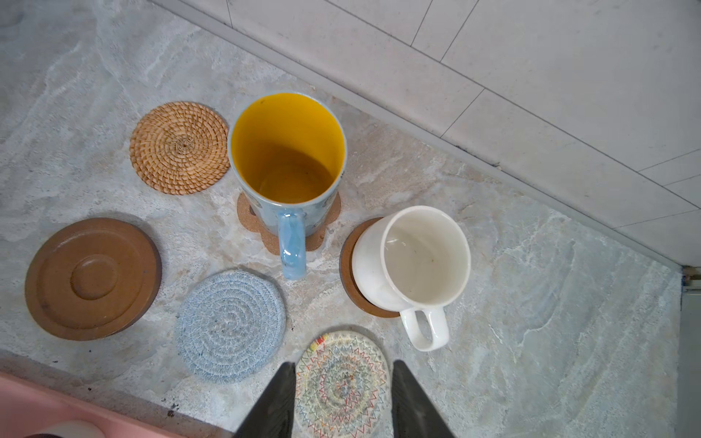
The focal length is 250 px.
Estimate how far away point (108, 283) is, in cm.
24.4
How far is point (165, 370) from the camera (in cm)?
24.4
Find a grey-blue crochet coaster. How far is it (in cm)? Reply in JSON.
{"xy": [230, 327], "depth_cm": 25.4}
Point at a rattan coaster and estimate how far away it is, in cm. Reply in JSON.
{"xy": [178, 135], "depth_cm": 28.4}
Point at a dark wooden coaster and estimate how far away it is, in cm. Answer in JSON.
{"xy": [368, 307], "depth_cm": 27.6}
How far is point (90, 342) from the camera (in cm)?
23.8
